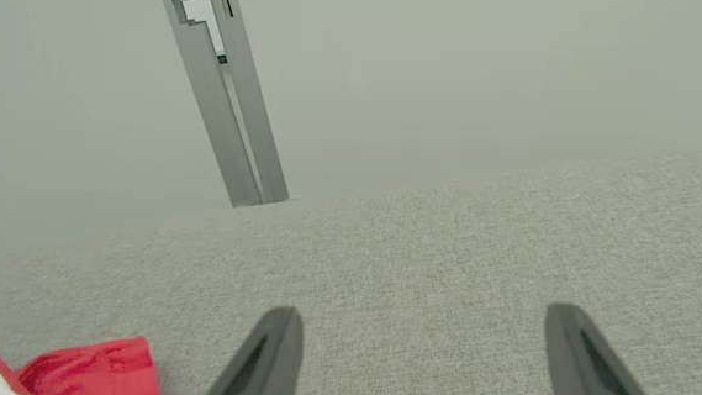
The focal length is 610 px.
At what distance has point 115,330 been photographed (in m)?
0.34

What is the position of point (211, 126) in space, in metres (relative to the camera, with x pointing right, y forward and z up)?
(-0.169, 0.773, 0.084)

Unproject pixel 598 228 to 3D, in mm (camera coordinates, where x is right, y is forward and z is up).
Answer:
(146, 350, -18)

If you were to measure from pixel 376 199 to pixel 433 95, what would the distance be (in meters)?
0.33

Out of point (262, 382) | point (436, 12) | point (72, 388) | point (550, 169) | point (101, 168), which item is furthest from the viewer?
point (101, 168)

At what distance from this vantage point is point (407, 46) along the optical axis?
0.72m

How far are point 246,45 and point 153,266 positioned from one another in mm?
392

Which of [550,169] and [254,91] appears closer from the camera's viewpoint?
[550,169]

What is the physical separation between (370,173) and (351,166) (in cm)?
2.6

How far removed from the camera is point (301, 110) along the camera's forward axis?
2.484ft

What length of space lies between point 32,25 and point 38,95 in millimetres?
81

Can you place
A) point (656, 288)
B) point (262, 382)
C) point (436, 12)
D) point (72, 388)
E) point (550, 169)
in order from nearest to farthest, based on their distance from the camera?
point (262, 382) < point (72, 388) < point (656, 288) < point (550, 169) < point (436, 12)

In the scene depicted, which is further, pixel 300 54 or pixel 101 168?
pixel 101 168

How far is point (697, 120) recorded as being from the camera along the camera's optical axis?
0.73 metres

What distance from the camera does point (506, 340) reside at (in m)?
0.27

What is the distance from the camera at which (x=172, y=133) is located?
0.78 meters

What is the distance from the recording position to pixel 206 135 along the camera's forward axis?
778 millimetres

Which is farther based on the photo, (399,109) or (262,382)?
(399,109)

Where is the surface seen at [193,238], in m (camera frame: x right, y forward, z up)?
(-0.110, 0.434, -0.030)

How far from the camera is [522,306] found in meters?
0.29

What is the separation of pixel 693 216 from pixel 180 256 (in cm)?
32.2

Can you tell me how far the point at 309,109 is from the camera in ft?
2.48

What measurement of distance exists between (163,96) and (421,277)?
1.728ft
